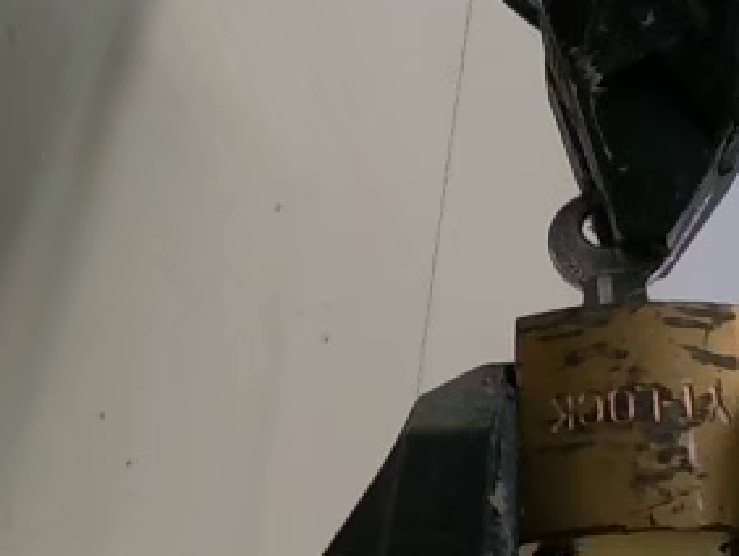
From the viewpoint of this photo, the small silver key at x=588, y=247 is 104 millimeters away.
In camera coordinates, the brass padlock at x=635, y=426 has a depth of 89 millimeters.
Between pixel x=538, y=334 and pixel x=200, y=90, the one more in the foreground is pixel x=538, y=334.
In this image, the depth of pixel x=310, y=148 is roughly 348 millimeters.
